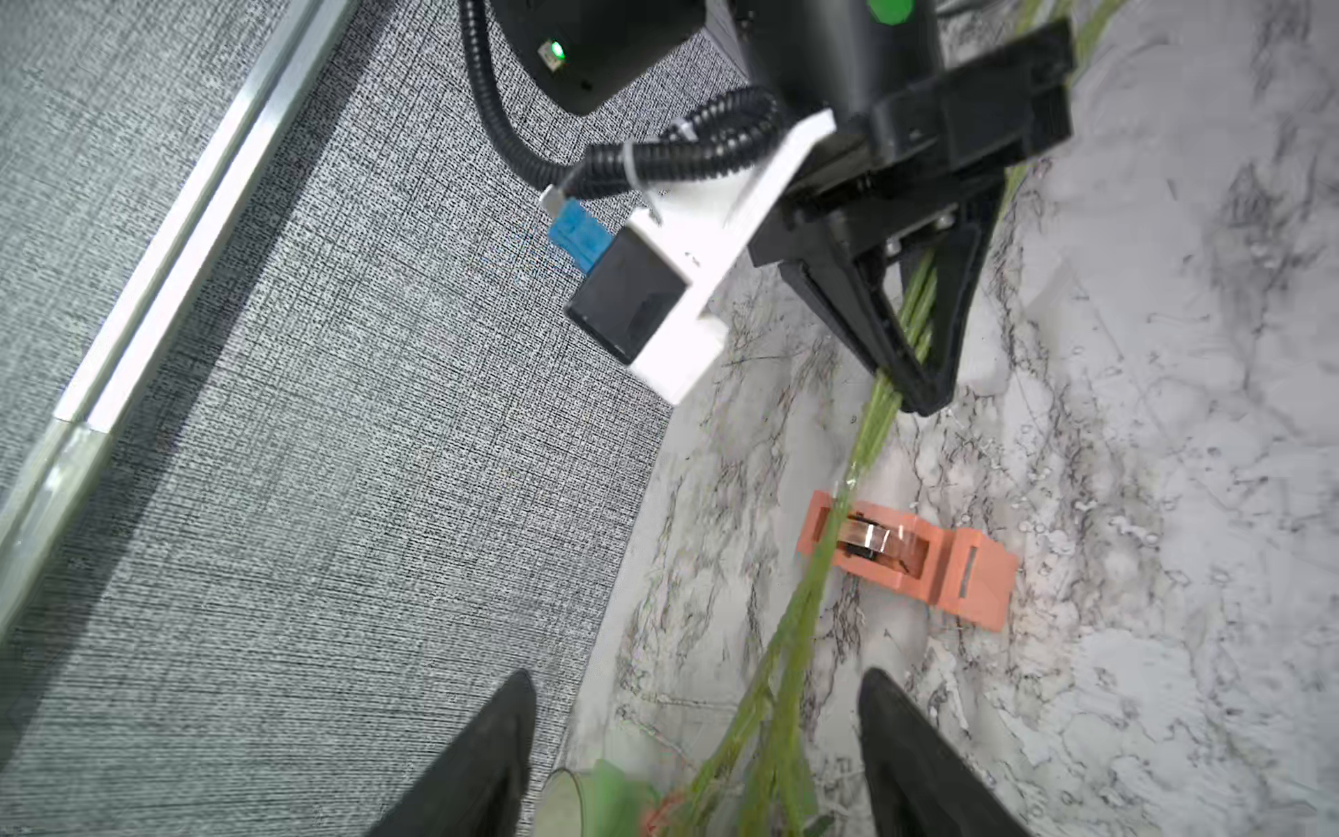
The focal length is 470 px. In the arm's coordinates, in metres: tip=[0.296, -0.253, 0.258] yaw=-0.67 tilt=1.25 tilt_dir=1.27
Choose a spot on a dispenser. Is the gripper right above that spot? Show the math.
Dispenser: at (914, 559)
Where the gripper would land: (1054, 744)
Error right in the picture: about -0.021 m
Error up in the picture: about 0.080 m
Picture right, in the arm's axes = (cos(yaw), sin(yaw)) = (cos(-0.67), sin(-0.67)) = (0.784, -0.621)
Picture up, in the arm's axes = (-sin(yaw), cos(yaw)) = (0.621, 0.784)
Move = error right * picture right + error up * picture up = -0.021 * (0.784, -0.621) + 0.080 * (0.621, 0.784) = (0.033, 0.076) m
Goal = tip + move = (0.296, -0.253) + (0.033, 0.076) = (0.329, -0.177) m
Length of the move = sqrt(0.033^2 + 0.076^2) = 0.083 m
Lined up (within 0.02 m)? 0.083 >= 0.02, so no
